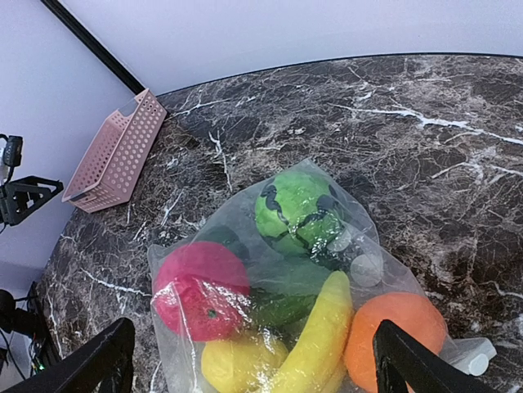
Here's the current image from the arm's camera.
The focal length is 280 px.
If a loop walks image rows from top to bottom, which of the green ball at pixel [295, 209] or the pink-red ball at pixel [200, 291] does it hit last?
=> The pink-red ball
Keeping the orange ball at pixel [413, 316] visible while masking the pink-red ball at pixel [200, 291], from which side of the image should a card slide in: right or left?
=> Left
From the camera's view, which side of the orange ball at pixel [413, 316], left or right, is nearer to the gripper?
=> Left
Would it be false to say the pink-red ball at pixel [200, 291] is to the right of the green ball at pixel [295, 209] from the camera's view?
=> Yes
